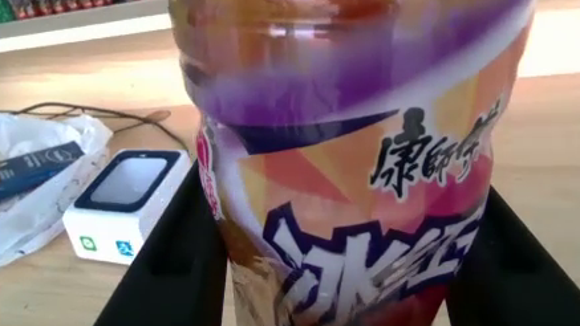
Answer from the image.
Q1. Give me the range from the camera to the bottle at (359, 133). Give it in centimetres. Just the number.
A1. 6.4

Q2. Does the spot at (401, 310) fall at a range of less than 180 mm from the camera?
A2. yes

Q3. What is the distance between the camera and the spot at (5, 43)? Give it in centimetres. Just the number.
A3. 63.7

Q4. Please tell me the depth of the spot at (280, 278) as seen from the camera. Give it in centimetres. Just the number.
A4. 8.3

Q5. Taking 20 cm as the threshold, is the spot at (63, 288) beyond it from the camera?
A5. yes

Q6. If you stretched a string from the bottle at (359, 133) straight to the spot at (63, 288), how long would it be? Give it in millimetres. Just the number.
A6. 455

